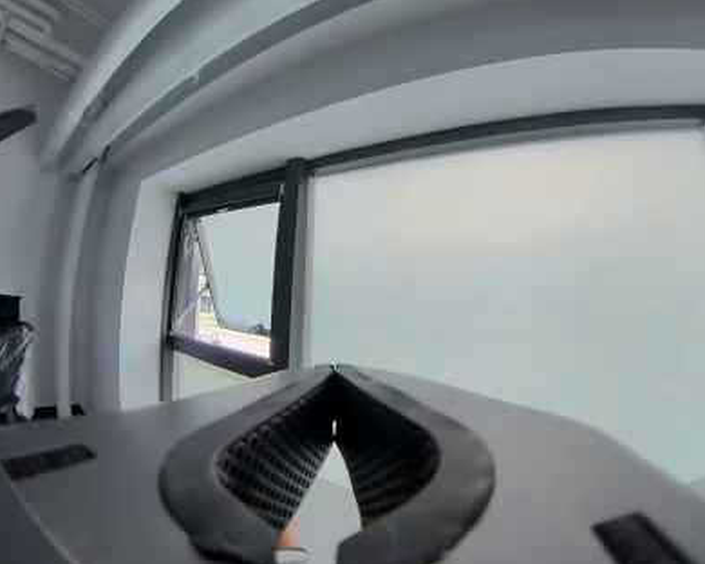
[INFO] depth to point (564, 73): 18.6 in
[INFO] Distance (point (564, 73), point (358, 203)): 31.0 in
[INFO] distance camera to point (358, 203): 39.9 in
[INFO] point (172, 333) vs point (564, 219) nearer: point (564, 219)
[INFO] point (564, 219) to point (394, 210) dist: 22.2 in
